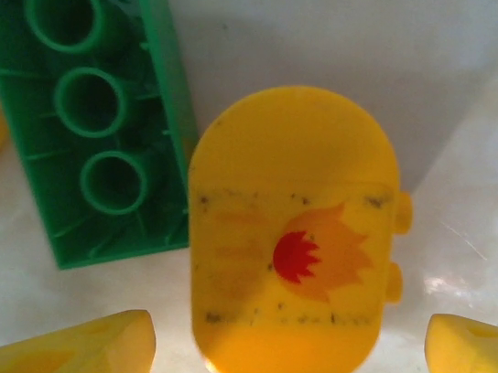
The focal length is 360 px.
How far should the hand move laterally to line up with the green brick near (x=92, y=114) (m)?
0.040 left
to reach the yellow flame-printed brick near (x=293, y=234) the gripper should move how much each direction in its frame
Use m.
0.000 right, 0.037 up, 0.012 back
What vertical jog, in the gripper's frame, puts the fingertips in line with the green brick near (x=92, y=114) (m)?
0.055 up
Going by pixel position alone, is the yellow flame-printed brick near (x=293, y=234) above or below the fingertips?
above
